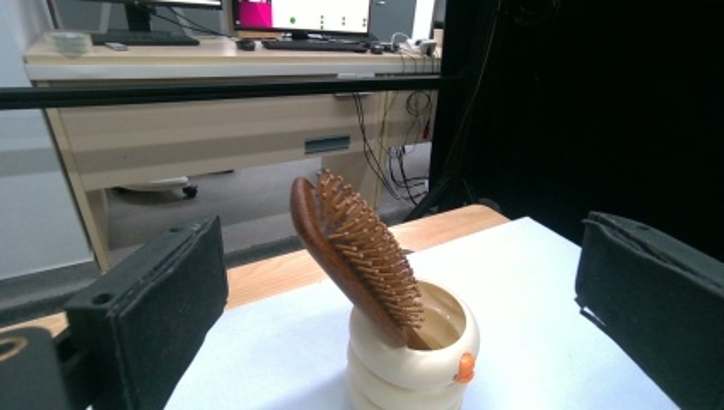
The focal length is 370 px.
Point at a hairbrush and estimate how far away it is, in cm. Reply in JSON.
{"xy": [347, 240], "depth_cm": 20.7}
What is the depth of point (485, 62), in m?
1.359
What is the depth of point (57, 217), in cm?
116.9
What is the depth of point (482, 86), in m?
1.409
